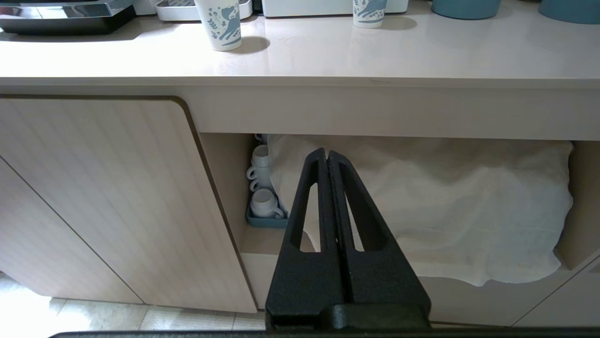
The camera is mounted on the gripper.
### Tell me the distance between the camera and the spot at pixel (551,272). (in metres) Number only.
0.718

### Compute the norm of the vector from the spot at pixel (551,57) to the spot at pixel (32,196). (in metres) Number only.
1.034

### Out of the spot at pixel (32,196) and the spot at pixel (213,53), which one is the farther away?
spot at pixel (32,196)

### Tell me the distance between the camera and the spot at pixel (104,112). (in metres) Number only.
0.493

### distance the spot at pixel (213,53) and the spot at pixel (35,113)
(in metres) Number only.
0.322

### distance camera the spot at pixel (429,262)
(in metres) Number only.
0.746

